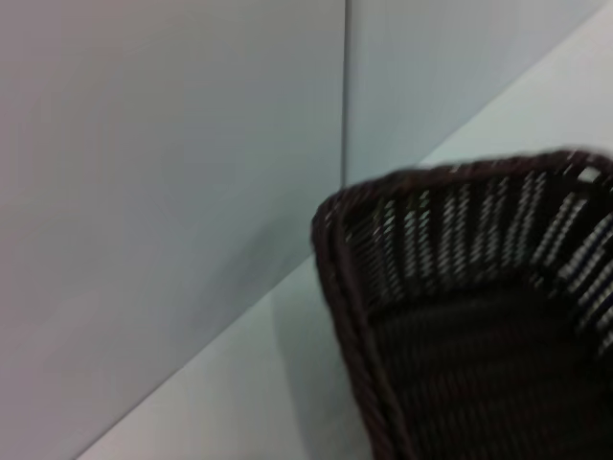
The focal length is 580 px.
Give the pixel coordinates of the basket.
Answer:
(479, 316)

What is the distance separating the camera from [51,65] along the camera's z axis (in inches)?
8.31
